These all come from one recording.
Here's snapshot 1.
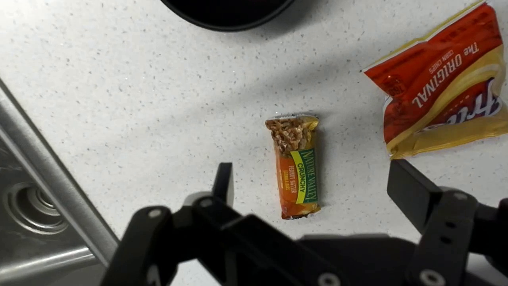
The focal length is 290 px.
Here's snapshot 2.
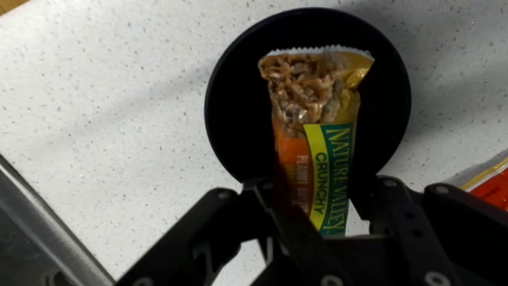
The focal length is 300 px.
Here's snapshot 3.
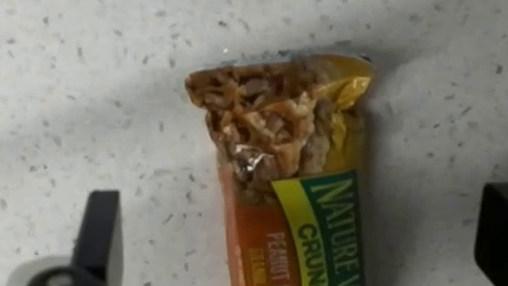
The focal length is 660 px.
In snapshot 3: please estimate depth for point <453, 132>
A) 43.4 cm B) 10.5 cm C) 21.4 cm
C)
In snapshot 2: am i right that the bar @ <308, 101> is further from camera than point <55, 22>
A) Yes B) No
B)
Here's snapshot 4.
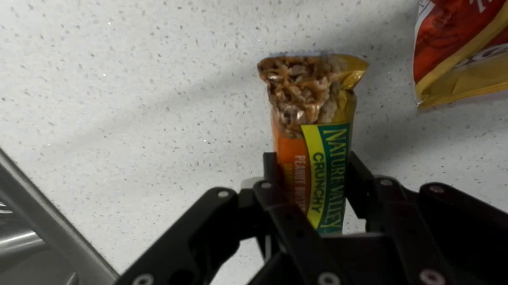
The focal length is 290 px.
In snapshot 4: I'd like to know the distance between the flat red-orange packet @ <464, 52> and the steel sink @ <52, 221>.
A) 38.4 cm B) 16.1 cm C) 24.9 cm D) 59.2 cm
A)
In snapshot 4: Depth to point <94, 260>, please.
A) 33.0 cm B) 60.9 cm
A)
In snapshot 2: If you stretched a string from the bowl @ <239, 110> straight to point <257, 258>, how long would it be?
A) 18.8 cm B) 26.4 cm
A)
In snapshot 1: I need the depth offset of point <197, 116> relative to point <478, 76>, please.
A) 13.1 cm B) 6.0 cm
B)
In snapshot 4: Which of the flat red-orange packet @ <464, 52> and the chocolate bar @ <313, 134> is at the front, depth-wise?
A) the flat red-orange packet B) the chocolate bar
B)
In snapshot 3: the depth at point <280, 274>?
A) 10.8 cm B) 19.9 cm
B)
